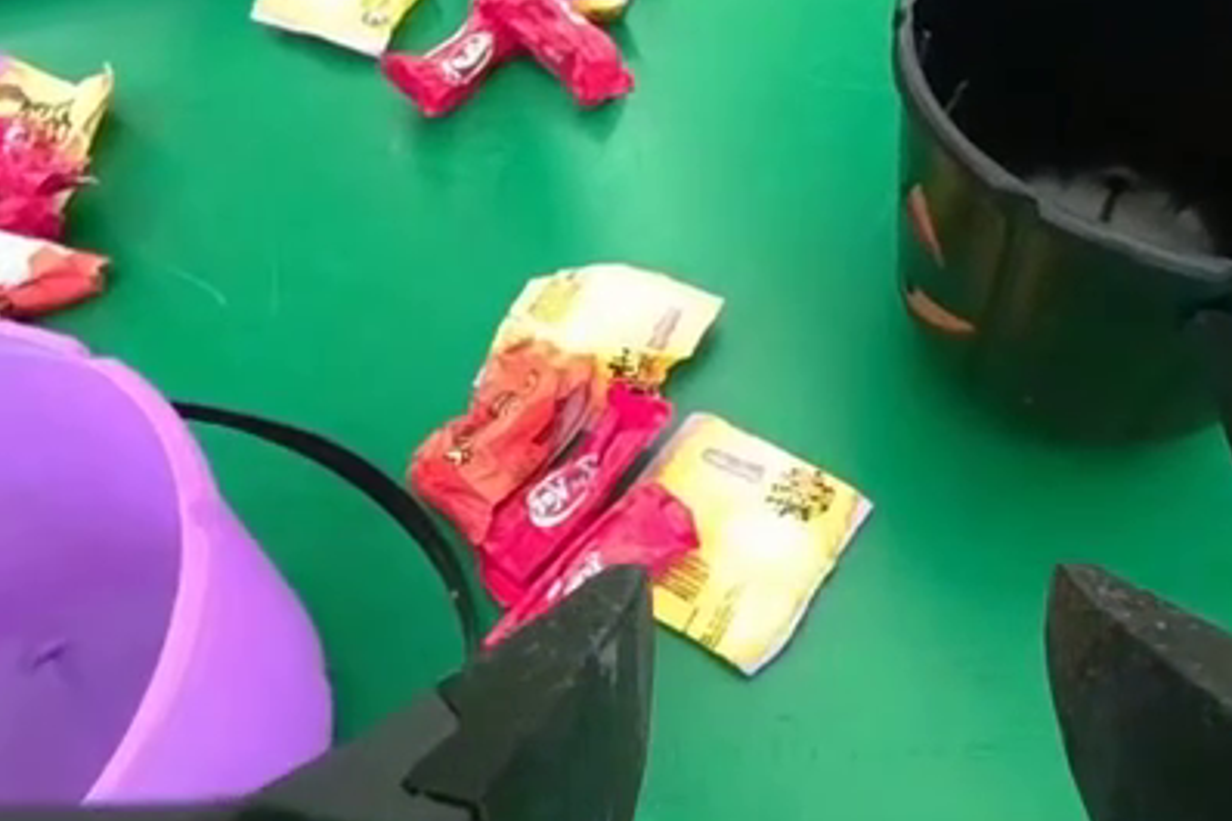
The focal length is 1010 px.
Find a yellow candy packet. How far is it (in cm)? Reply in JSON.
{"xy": [611, 311], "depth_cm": 39.8}
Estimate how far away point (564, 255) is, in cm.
43.4
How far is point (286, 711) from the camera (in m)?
0.27
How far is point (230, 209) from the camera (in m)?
0.45
